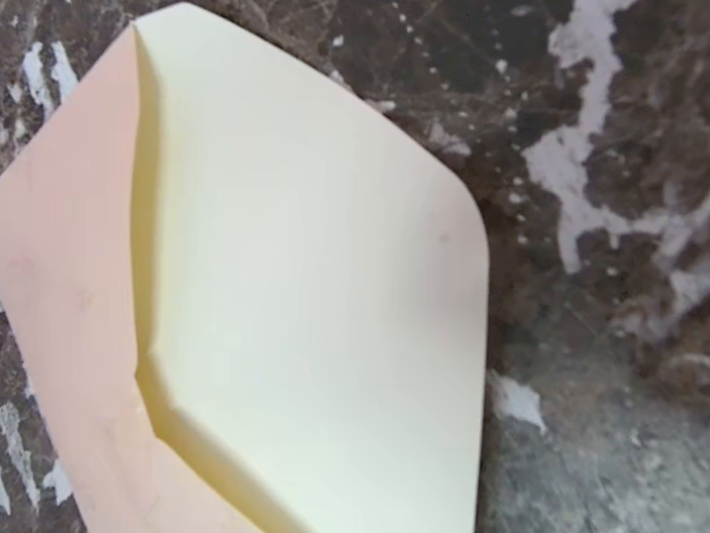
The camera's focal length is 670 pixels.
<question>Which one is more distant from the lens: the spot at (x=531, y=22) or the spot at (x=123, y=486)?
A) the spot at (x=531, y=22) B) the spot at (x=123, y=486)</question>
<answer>B</answer>
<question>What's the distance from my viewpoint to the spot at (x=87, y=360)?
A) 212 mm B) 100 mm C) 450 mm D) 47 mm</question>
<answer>A</answer>
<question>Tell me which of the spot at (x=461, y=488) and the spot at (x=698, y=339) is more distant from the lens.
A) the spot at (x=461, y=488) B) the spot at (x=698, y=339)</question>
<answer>A</answer>
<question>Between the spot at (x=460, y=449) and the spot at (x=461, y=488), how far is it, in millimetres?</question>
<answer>8 mm</answer>
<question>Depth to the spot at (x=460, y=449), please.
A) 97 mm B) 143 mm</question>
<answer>B</answer>
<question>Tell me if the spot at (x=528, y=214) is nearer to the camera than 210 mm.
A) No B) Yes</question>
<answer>B</answer>
